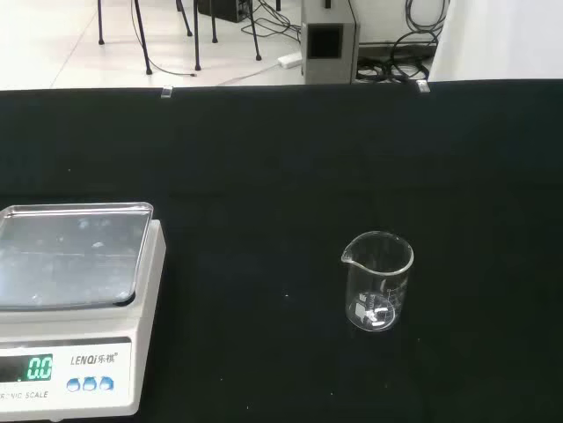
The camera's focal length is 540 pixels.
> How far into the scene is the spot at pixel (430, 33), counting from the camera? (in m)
2.42
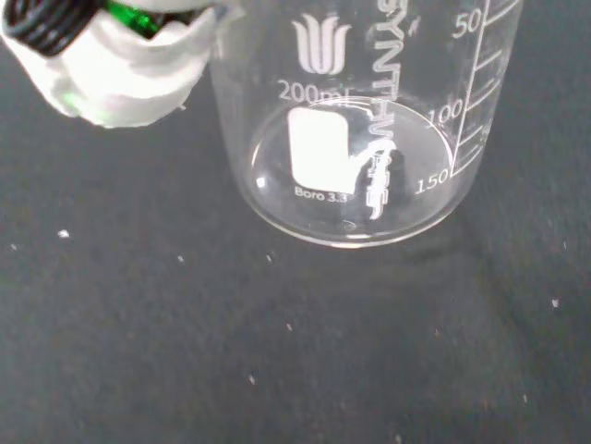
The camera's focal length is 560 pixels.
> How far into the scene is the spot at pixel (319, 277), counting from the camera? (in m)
0.17
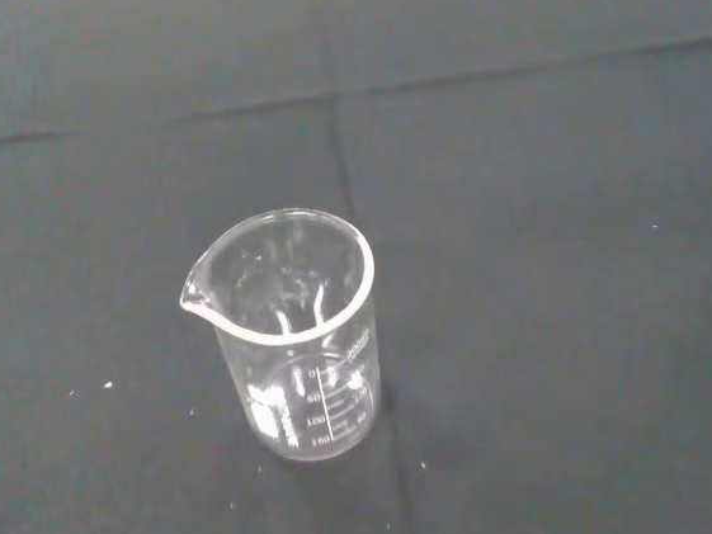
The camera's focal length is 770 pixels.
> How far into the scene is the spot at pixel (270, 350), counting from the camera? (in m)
0.28
